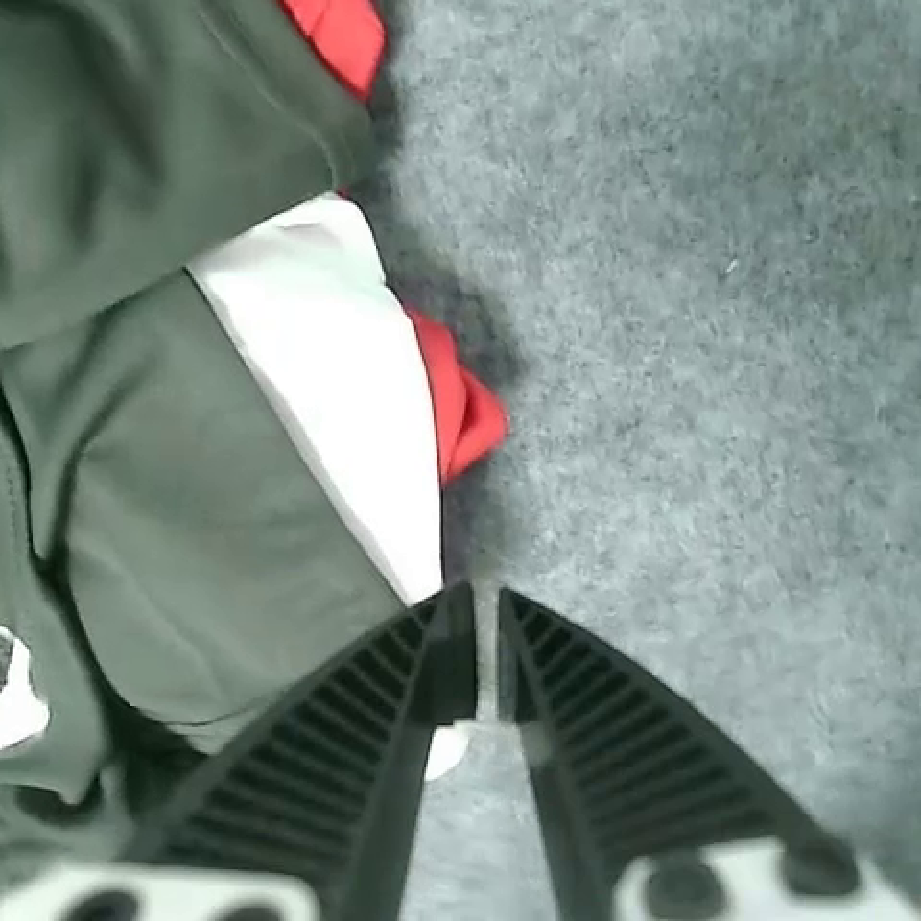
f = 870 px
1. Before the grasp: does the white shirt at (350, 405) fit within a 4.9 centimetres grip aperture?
yes
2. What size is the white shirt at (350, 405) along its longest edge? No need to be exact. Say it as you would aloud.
seven centimetres
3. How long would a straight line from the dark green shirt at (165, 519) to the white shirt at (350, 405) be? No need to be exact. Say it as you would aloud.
four centimetres
